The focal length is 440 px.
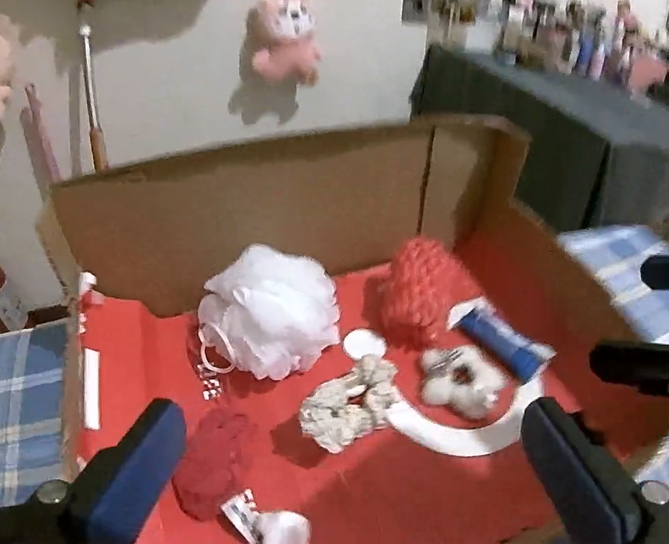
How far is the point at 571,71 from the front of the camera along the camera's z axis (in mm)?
1071

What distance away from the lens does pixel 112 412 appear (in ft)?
0.77

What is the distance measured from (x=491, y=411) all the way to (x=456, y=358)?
0.152ft

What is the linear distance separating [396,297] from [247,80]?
915 mm

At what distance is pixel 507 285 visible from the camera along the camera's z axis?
0.36 meters

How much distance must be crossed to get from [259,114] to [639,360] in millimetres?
1118

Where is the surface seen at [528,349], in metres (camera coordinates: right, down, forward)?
(0.146, 0.058, 0.300)

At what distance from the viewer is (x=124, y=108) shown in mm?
952

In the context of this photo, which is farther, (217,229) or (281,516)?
(217,229)

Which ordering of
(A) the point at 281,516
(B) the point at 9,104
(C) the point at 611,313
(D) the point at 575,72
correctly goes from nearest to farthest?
(A) the point at 281,516 < (C) the point at 611,313 < (B) the point at 9,104 < (D) the point at 575,72

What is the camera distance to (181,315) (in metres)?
0.34

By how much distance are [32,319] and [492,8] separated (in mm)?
1750

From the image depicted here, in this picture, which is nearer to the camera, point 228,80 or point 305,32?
point 305,32

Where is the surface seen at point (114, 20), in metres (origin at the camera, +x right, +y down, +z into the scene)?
(-0.523, -0.590, 0.800)

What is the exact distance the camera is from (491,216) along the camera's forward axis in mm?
376

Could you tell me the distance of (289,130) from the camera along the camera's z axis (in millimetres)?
1158

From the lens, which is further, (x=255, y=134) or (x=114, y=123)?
(x=255, y=134)

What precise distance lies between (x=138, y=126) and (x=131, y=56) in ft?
0.63

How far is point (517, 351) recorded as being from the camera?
0.30 m

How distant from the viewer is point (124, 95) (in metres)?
0.93

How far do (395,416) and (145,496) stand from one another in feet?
0.70

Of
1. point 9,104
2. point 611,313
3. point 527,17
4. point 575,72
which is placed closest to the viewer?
point 611,313

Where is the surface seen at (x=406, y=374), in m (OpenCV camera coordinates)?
(0.052, 0.074, 0.303)
